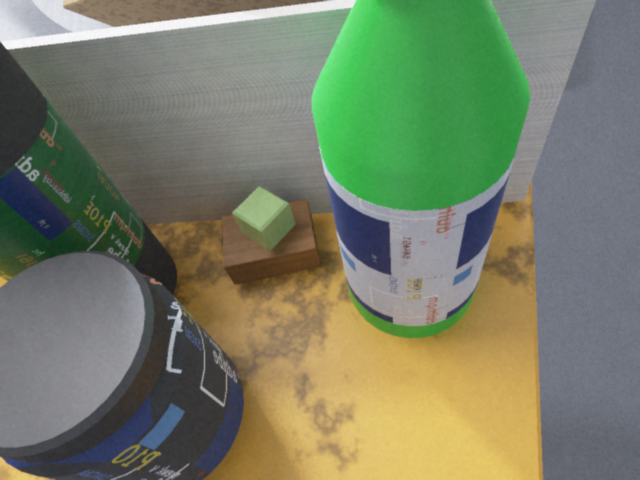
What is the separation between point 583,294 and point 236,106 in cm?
118.6

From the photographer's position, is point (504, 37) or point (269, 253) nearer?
point (504, 37)

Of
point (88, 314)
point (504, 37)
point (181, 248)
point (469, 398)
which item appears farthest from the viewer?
point (181, 248)

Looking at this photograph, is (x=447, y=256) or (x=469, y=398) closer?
(x=447, y=256)

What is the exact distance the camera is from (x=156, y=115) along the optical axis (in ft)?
0.684

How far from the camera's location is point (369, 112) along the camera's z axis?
0.120 meters

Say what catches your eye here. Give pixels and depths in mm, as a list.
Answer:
- block (264,218): 221 mm

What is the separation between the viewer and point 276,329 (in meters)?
0.232

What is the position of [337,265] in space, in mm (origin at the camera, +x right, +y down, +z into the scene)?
(9, 13, 247)

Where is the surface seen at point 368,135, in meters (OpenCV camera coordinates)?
(0.013, -0.027, 0.122)

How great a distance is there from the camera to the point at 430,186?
0.416 ft

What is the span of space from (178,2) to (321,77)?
0.107 meters

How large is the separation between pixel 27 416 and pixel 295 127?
0.483 ft

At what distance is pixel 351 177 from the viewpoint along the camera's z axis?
136 millimetres

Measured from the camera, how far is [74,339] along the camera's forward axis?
13.7 centimetres

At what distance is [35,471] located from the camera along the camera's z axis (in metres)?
0.137

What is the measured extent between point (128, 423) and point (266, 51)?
13.8cm

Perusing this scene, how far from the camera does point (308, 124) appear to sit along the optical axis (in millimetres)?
210
